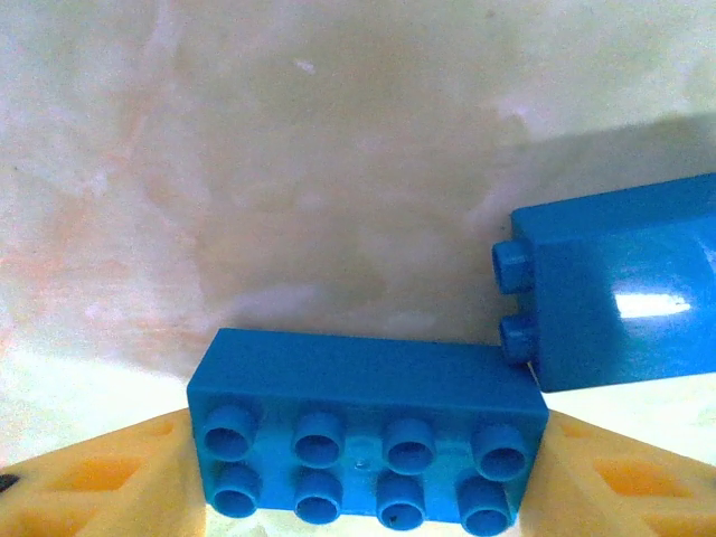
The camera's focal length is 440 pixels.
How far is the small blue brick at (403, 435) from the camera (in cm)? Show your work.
True size ~ 6.4 cm
Opposite edges: (192, 421), (538, 444)
Size in the image = sqrt((538 - 192)**2 + (444 - 421)**2) = 347 px
Distance from the camera = focal length * true size / size in the image = 440 * 6.4 / 347 = 8.1 cm
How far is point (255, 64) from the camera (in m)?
0.072
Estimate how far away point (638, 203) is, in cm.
7.3
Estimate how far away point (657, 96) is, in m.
0.071
